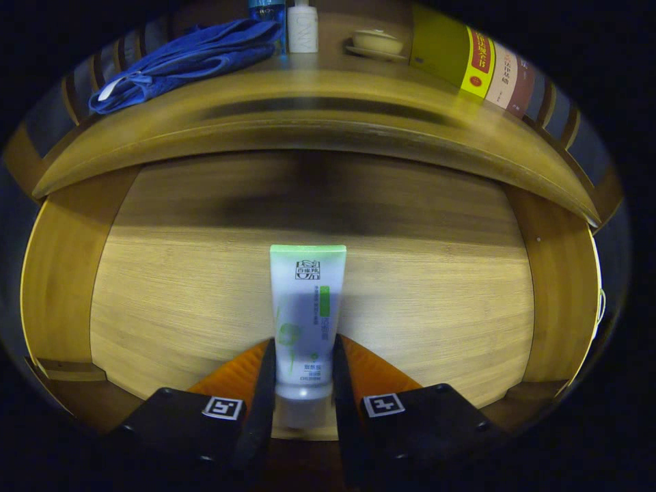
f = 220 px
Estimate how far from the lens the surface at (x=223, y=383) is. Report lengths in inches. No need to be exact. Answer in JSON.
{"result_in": 3}
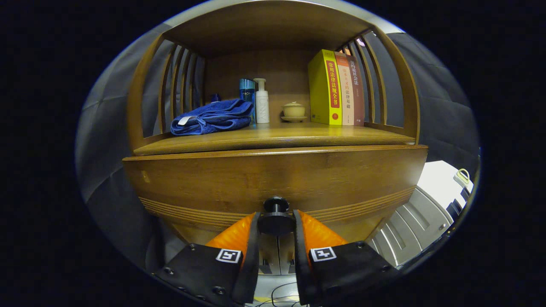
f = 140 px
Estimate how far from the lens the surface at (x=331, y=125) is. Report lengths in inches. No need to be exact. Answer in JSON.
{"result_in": 13}
